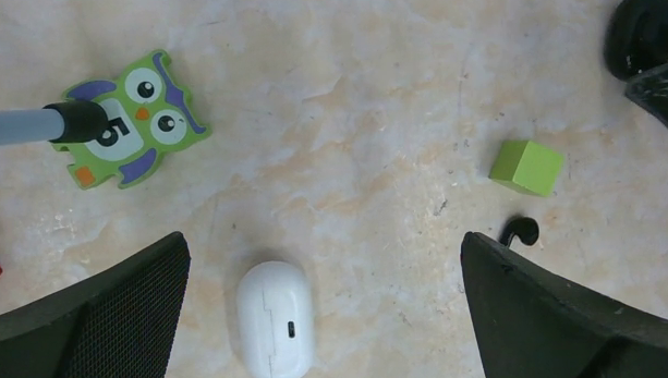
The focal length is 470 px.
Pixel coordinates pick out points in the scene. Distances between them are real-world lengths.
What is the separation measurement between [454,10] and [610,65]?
0.106 metres

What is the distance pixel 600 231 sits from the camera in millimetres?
302

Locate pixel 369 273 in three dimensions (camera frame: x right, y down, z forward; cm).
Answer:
(2.1, 5.0, 27.6)

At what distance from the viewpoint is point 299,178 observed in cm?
26.4

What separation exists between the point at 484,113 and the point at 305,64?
110 mm

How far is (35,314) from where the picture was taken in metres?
0.083

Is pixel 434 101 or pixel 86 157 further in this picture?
pixel 434 101

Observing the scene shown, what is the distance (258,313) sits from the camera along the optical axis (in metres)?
0.243

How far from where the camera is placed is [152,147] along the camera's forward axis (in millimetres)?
231

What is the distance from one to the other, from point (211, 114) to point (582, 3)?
0.762ft

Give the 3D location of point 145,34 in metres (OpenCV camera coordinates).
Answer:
(-0.099, -0.081, 0.244)

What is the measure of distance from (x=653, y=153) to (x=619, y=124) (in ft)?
0.103

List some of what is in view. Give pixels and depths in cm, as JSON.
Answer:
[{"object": "white oval plastic pod", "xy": [275, 320], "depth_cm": 24.4}]

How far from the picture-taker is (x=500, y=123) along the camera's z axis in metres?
0.283

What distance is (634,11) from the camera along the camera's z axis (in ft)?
0.916

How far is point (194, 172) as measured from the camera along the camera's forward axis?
0.254m

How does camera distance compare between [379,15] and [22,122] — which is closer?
[22,122]

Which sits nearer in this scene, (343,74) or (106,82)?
(106,82)
